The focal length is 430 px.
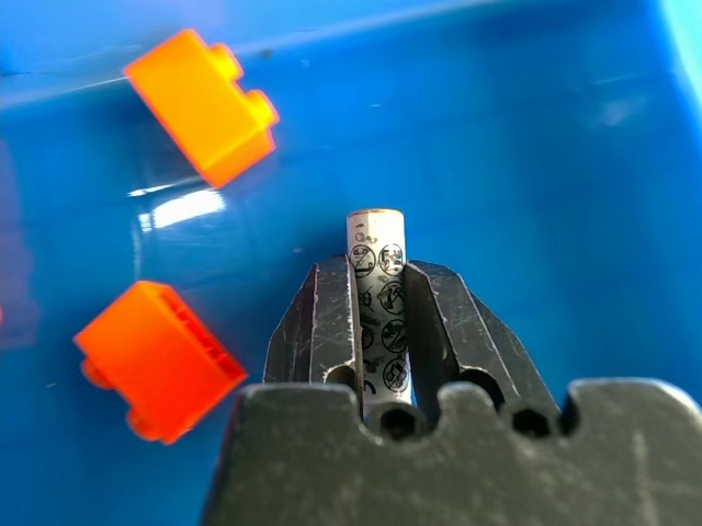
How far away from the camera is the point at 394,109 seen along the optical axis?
0.130 m

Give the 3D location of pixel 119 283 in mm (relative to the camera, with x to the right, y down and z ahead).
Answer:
(-64, 6, 122)

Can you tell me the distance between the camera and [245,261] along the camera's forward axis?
12.4cm

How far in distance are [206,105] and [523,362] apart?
91 millimetres

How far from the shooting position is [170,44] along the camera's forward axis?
10.8 cm

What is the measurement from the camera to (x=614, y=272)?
0.409 feet

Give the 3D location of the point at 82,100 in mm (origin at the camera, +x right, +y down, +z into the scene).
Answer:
(-77, -47, 126)

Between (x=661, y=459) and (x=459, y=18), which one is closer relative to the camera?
(x=661, y=459)

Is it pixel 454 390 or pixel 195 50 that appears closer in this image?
pixel 454 390

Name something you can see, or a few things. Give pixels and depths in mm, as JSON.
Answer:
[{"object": "white battery", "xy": [375, 247], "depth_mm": 104}]

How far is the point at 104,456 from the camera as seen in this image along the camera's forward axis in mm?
114

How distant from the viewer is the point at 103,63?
12.3 centimetres

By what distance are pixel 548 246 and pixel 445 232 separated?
3.0cm

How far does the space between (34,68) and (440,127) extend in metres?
0.118

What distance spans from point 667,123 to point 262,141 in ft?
0.392

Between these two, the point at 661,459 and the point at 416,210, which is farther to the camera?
the point at 416,210

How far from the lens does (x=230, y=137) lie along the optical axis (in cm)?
10.6

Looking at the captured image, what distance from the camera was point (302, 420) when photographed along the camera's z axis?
2.15 inches
